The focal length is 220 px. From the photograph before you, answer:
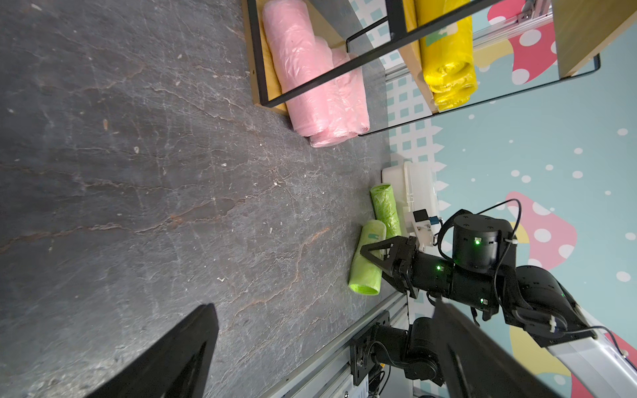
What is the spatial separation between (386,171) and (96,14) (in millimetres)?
594

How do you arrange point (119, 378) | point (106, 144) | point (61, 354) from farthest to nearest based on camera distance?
point (106, 144) → point (61, 354) → point (119, 378)

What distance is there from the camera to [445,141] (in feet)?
2.405

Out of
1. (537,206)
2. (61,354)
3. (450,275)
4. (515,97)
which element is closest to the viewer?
(61,354)

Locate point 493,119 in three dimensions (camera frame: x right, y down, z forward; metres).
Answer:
(0.518, -0.209, 0.669)

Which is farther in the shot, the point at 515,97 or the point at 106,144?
the point at 515,97

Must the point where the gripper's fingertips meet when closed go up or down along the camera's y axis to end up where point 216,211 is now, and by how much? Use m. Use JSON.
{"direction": "up", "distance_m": 0.034}

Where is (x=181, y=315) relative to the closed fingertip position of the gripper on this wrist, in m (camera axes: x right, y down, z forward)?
(-0.112, 0.042, 0.082)

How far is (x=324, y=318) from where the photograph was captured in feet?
1.109

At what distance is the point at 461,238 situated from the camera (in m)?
0.314

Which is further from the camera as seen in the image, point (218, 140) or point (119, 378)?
point (218, 140)

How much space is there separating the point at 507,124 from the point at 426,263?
0.549 m

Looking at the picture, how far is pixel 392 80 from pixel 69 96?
3.032ft

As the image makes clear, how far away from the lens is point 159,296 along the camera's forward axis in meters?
0.167

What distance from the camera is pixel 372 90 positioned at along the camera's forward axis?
653 mm

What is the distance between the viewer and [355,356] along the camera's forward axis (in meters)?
0.387

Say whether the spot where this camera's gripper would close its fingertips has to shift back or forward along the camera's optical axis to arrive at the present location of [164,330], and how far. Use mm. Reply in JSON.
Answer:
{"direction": "forward", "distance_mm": 71}

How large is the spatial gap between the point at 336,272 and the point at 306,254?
91 millimetres

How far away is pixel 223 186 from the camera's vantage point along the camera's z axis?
0.723 ft

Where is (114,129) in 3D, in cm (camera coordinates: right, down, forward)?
(-14.5, -4.2, 15.5)

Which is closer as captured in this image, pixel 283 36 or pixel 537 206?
pixel 283 36

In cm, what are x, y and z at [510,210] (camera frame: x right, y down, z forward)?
(52.5, 4.4, 61.7)

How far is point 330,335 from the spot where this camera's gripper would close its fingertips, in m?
0.295

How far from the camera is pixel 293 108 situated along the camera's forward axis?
28.2cm

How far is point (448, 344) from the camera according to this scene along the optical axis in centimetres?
7.9

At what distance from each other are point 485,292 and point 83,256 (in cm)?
43.0

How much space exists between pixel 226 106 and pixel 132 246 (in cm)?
14.7
